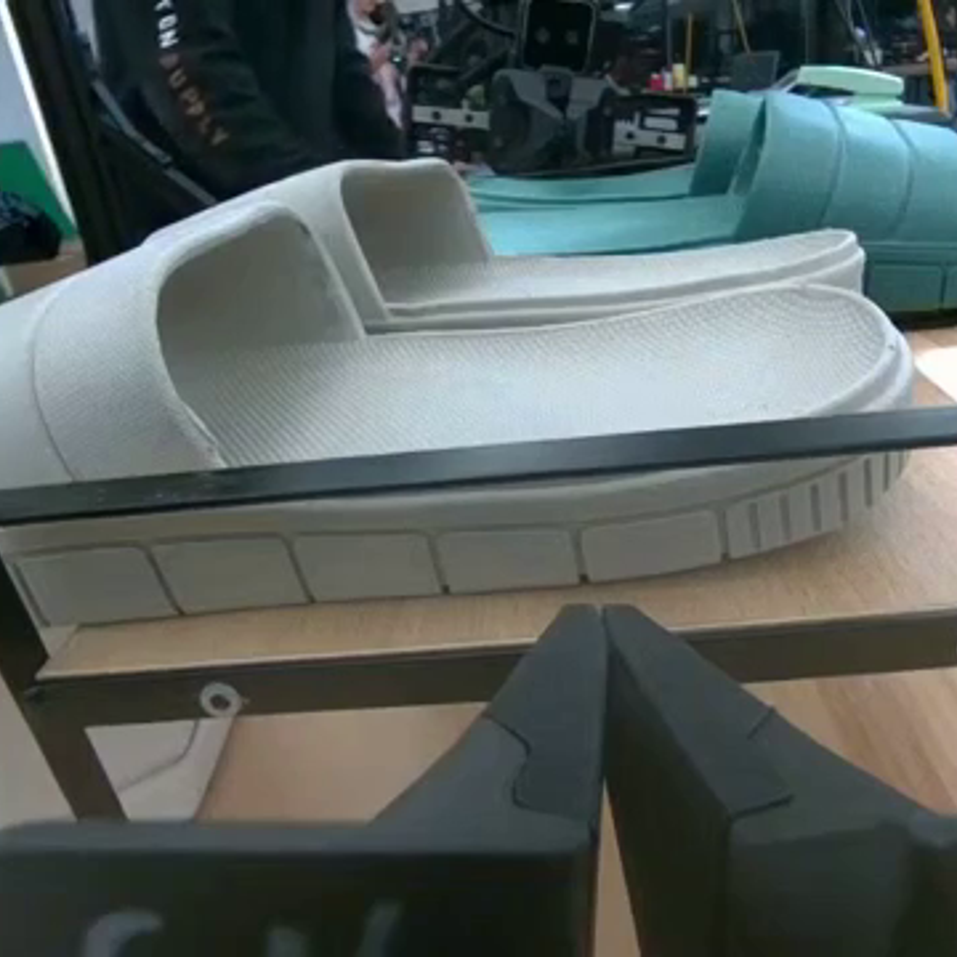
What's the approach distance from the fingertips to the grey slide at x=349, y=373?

Approx. 102 millimeters.

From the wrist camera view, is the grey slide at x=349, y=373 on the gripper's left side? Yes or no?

Yes.

